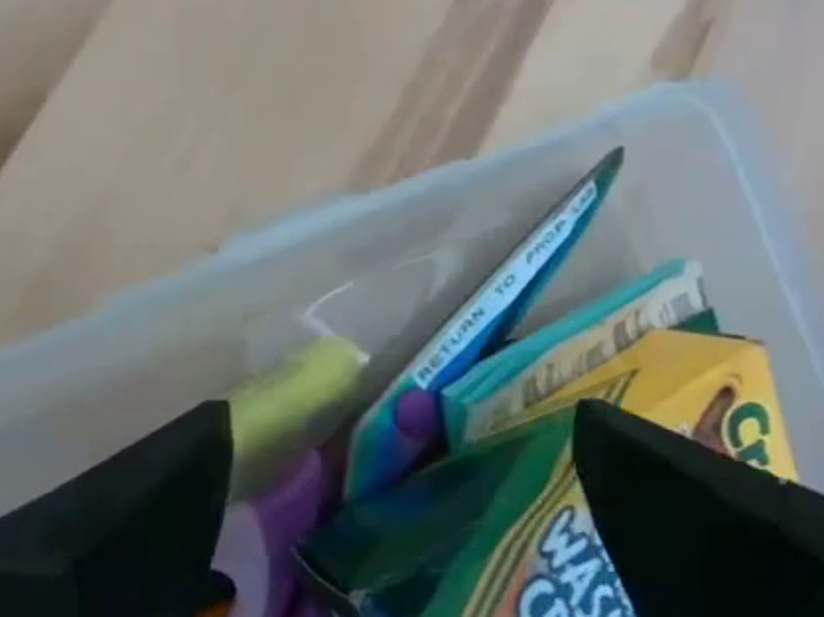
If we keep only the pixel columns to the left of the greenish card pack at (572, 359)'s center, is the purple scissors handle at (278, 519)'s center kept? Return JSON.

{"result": "yes"}

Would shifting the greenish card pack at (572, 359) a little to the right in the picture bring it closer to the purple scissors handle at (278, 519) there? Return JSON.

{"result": "no"}

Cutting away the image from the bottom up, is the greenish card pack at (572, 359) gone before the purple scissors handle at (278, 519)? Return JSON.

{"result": "no"}

